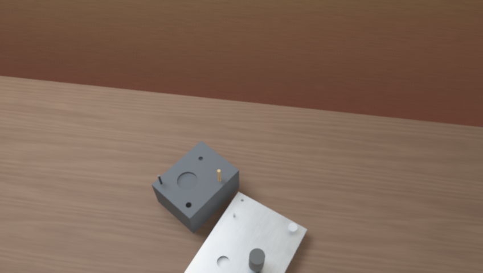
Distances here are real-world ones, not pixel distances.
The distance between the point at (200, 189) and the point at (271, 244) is 16.8 cm.
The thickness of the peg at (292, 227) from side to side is 1.7 cm.
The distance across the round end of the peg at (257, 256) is 2.8 cm.
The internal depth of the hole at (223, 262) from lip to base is 1.0 cm.
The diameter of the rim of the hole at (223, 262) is 2.4 cm.
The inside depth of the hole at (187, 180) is 0.6 cm.
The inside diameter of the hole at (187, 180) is 3.9 cm.
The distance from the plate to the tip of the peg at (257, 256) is 4.7 cm.
